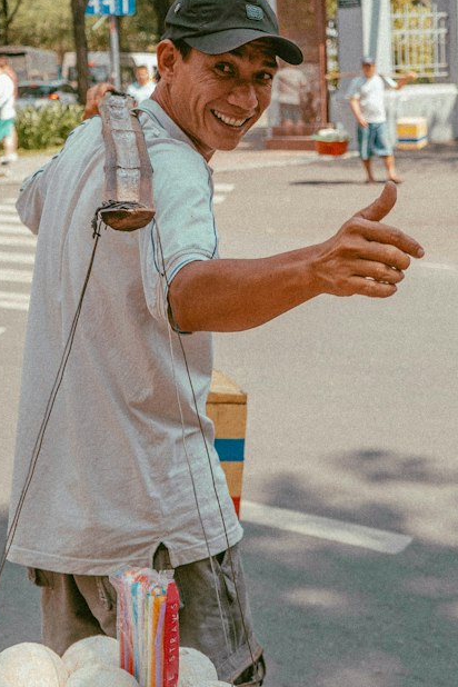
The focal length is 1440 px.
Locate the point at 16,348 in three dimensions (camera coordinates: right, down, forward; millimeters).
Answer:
(-1385, 27, 9456)

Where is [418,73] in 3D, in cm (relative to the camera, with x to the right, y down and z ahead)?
(333, -472, 2483)

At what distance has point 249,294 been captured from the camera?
2239 mm

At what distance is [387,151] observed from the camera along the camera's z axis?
60.0 ft

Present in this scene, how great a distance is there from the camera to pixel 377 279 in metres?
2.16

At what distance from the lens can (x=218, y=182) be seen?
18945 millimetres

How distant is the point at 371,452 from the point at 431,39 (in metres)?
18.9

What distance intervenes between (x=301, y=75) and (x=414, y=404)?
1779 centimetres

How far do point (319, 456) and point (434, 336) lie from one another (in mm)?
2720

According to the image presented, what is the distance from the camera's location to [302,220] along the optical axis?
49.9ft

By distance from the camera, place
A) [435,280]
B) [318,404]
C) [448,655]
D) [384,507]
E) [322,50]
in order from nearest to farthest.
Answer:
[448,655] → [384,507] → [318,404] → [435,280] → [322,50]

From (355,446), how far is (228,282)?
483 cm

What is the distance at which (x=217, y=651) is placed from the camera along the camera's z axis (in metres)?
2.76

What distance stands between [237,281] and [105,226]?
12.3 inches

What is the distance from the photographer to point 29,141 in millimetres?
26475

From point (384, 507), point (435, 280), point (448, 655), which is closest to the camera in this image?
point (448, 655)

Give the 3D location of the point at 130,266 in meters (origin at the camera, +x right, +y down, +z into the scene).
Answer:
(-0.17, -0.13, 2.49)

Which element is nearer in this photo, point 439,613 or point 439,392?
point 439,613

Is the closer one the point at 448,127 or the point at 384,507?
the point at 384,507

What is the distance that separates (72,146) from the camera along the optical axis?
8.76 ft

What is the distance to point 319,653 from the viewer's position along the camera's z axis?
4.78 m

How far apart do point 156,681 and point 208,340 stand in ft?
2.26

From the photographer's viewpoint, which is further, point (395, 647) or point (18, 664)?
point (395, 647)
